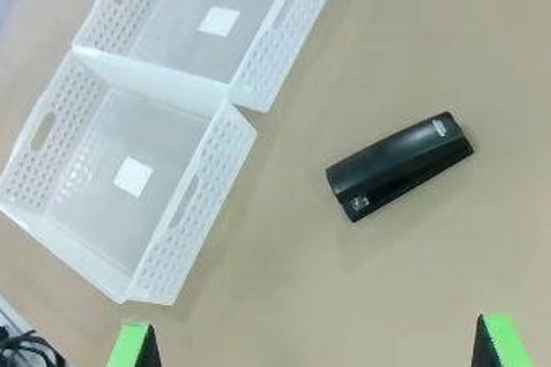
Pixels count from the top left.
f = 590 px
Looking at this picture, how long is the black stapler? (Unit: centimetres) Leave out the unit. 11.1
